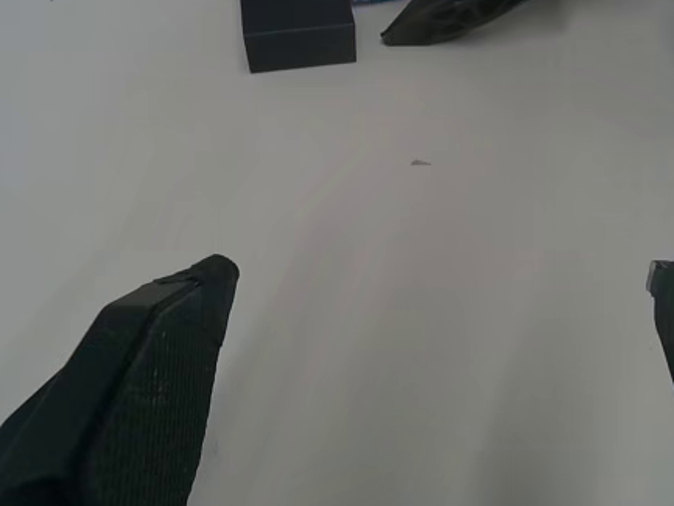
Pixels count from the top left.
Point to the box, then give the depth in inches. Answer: x=296, y=7, 10.3 in
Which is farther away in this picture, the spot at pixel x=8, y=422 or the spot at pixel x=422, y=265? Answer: the spot at pixel x=422, y=265
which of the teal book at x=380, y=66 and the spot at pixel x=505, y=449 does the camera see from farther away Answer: No teal book in view, so I can't say.
